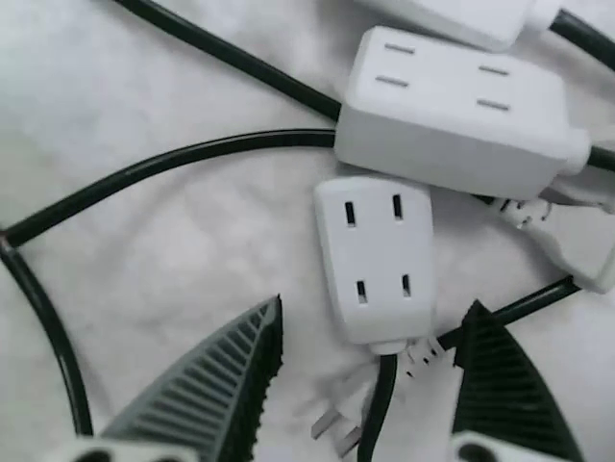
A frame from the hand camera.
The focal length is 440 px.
Would a 4 cm slot accommodate the white socket block widthwise?
(1) Yes (2) No

(1)

What is the depth value of the white socket block?
(1) 3.6 cm (2) 2.1 cm (3) 6.2 cm (4) 10.7 cm

(4)

